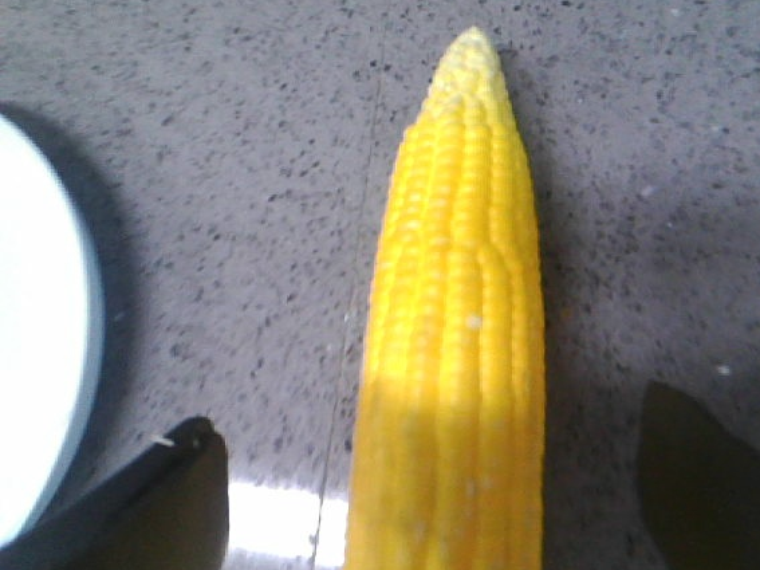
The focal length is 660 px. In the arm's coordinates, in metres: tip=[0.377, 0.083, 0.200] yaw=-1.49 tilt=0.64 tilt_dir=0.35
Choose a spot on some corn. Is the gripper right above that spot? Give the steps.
Corn: at (445, 513)
Spot straight below the gripper: (469, 458)
Error right in the image ≈ -0.006 m
Error up in the image ≈ -0.012 m
Image right, in the arm's axes = (cos(yaw), sin(yaw)) = (cos(-1.49), sin(-1.49)) = (0.081, -0.997)
Image up, in the arm's axes = (-sin(yaw), cos(yaw)) = (0.997, 0.081)
Move = error right · image right + error up · image up = -0.006 · (0.081, -0.997) + (-0.012) · (0.997, 0.081) = (-0.012, 0.005) m
Target = tip + move = (0.377, 0.083) + (-0.012, 0.005) = (0.365, 0.088) m
Length of the move = √((-0.012)² + 0.005²) = 0.013 m
Lined up (within 0.02 m)? 0.013 < 0.02, so yes
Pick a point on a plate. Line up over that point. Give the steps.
Plate: at (51, 307)
Spot straight below the gripper: (469, 458)
Error right in the image ≈ -0.143 m
Error up in the image ≈ 0.051 m
Image right, in the arm's axes = (cos(yaw), sin(yaw)) = (cos(-1.49), sin(-1.49)) = (0.081, -0.997)
Image up, in the arm's axes = (-sin(yaw), cos(yaw)) = (0.997, 0.081)
Move = error right · image right + error up · image up = -0.143 · (0.081, -0.997) + 0.051 · (0.997, 0.081) = (0.039, 0.147) m
Target = tip + move = (0.377, 0.083) + (0.039, 0.147) = (0.416, 0.230) m
Length of the move = √(0.039² + 0.147²) = 0.152 m
Lined up before the move (within 0.02 m)? 0.152 ≥ 0.02, so no
